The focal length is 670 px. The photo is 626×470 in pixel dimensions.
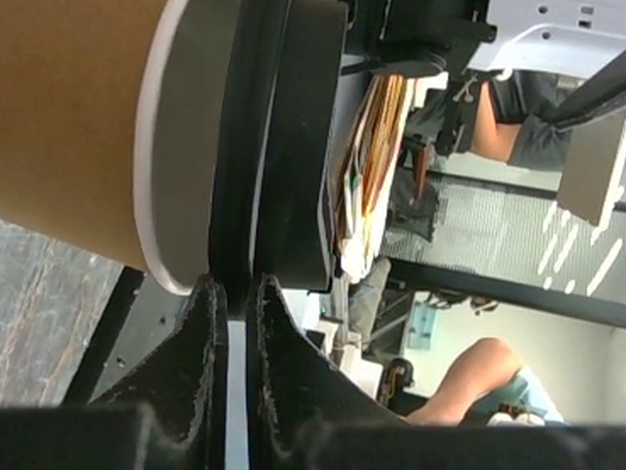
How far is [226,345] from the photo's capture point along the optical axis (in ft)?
0.332

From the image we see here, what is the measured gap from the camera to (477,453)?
0.113 feet

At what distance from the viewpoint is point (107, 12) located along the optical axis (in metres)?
0.135

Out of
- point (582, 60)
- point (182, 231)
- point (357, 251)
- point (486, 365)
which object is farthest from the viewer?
point (486, 365)

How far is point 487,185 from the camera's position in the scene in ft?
14.290

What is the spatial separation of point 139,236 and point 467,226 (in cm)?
433.6

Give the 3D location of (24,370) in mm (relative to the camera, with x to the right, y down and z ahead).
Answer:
(-118, 56, 264)

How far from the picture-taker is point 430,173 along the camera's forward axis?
4357 mm

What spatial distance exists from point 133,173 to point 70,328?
18.7cm

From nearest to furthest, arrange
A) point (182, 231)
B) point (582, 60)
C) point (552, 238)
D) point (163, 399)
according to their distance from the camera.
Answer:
point (163, 399) < point (182, 231) < point (582, 60) < point (552, 238)

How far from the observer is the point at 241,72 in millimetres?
120

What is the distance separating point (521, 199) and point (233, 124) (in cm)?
442.6

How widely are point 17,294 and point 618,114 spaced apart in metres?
1.053

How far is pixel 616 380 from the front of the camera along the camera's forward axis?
4188mm

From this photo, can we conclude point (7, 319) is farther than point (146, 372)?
Yes

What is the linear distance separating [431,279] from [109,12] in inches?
168.65

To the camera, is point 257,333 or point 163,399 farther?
point 257,333

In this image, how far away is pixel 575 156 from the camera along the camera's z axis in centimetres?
120.3

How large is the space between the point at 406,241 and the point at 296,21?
427.4 centimetres

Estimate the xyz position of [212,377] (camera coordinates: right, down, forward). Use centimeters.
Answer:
(-1.3, 1.9, 8.9)

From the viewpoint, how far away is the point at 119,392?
82mm

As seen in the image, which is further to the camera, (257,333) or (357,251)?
(357,251)

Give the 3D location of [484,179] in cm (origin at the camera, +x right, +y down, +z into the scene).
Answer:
(108.2, -36.1, 435.3)
